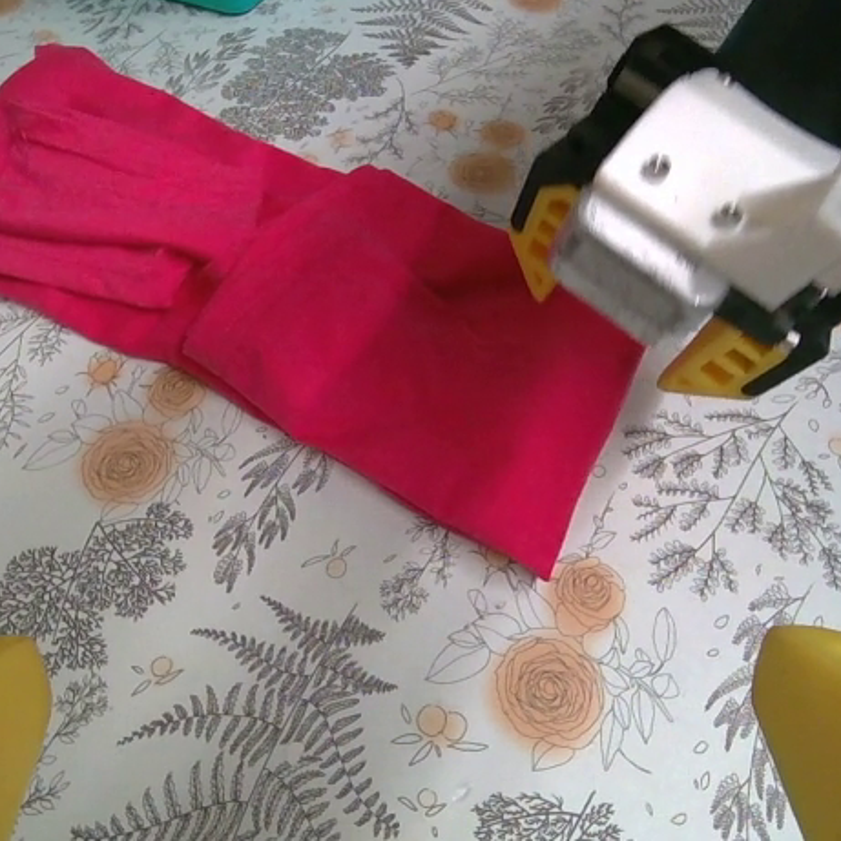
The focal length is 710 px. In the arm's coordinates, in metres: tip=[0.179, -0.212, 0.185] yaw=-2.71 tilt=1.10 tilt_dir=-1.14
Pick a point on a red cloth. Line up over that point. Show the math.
Red cloth: at (362, 312)
Where the gripper would land: (400, 824)
Gap right in the picture ≈ -0.014 m
Gap up in the picture ≈ 0.202 m
Picture right, in the arm's axes = (cos(yaw), sin(yaw)) = (cos(-2.71), sin(-2.71)) = (-0.908, -0.418)
Picture up, in the arm's axes = (-sin(yaw), cos(yaw)) = (0.418, -0.908)
Move = gap right × picture right + gap up × picture up = -0.014 × (-0.908, -0.418) + 0.202 × (0.418, -0.908) = (0.097, -0.178) m
New position = tip + move = (0.179, -0.212) + (0.097, -0.178) = (0.276, -0.390) m
Length of the move = √(0.097² + (-0.178)²) = 0.203 m
Already lined up (within 0.02 m)? 0.203 ≥ 0.02, so no
